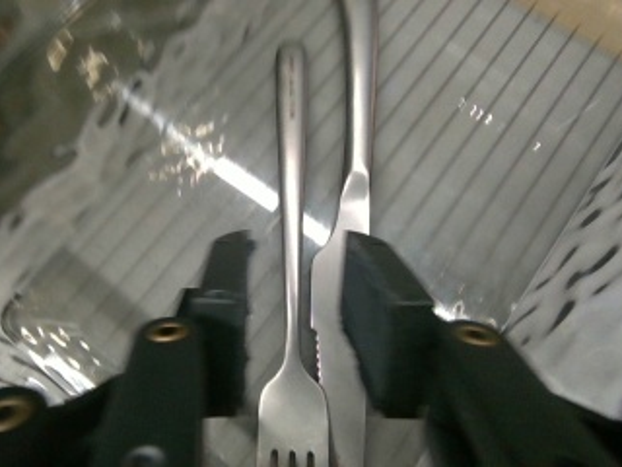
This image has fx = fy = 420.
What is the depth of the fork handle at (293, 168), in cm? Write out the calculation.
Physical size: about 12.8 cm
Edges: (290, 43), (298, 360)
Size in pixels = sqrt((298 - 290)^2 + (360 - 43)^2) = 317 px
Depth = focal length * physical size / size in pixels = 420 * 12.8 / 317 = 17.0 cm
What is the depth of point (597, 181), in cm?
16.0
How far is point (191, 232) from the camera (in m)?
0.160
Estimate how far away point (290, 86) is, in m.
0.173
